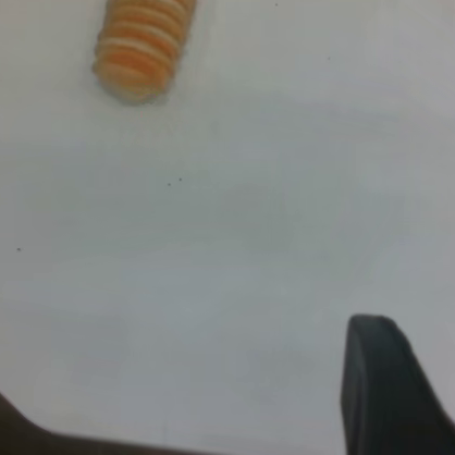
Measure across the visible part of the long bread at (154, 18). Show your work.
Physical span ≈ 6.4 cm
Edge pixels: (107, 5), (190, 28)
Span in pixels = √((190 - 107)² + (28 - 5)²) = 86 px
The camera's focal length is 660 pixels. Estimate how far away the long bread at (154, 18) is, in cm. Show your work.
Depth = focal length × physical span / span in pixels = 660 × 6.4 / 86 = 49.1 cm
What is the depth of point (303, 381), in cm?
40.9
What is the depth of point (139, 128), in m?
0.488
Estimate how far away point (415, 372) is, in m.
0.101
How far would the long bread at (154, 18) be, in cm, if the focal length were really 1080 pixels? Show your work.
Depth = focal length × physical span / span in pixels = 1080 × 6.4 / 86 = 80.4 cm
